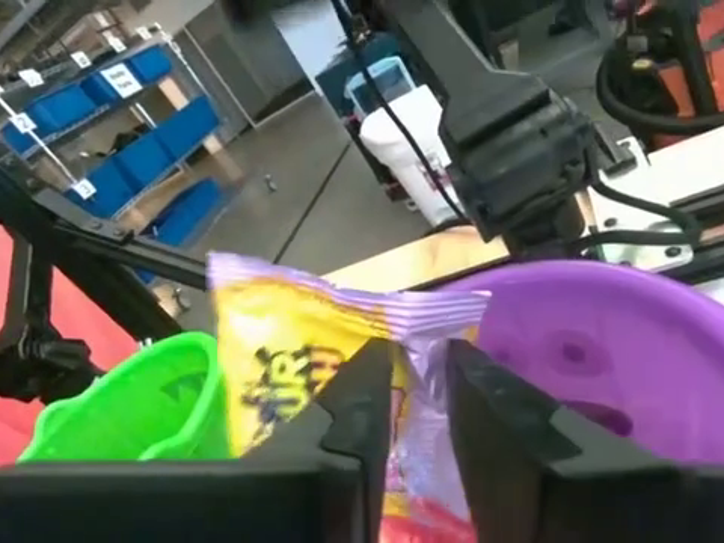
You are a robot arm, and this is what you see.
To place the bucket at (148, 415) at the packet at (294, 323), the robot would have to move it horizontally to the right in the image.
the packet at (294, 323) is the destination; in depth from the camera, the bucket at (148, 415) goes closer
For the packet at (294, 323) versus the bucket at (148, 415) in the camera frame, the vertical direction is up.
